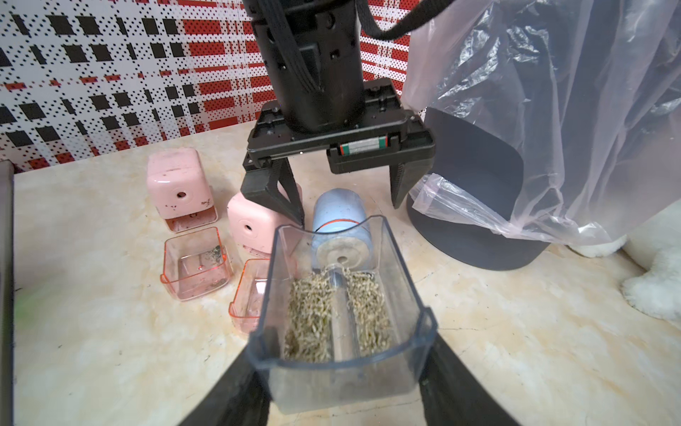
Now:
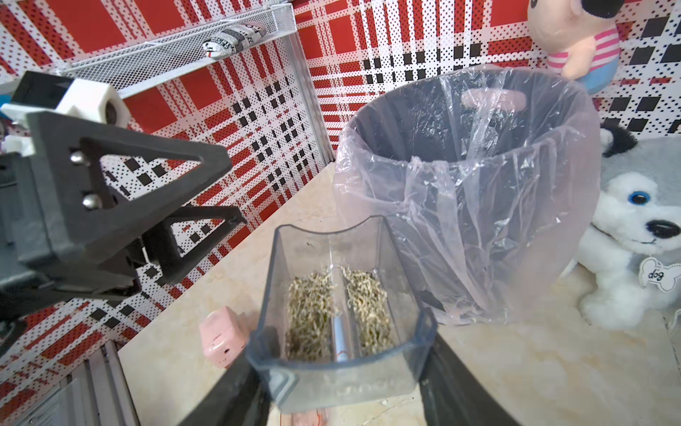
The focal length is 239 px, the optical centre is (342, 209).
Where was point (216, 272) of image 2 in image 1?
[187, 142]
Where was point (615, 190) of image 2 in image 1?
out of view
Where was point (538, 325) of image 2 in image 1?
[573, 292]
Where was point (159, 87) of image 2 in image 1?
out of view
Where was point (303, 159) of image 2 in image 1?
hidden
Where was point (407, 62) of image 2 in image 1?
out of view
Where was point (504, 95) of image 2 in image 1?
out of view
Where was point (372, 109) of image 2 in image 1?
out of view
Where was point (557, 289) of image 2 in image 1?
[594, 266]
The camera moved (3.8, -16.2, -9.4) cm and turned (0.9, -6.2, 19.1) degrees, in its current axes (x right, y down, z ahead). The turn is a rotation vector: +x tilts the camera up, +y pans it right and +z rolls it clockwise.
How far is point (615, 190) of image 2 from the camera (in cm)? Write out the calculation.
Same point in image 1: out of view, so can't triangulate
Estimated depth ≈ 26.3 cm
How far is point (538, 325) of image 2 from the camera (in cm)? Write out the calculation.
Same point in image 1: (573, 292)
Lens distortion: small, but non-square pixels can throw off triangulation
Estimated depth ≈ 34.8 cm
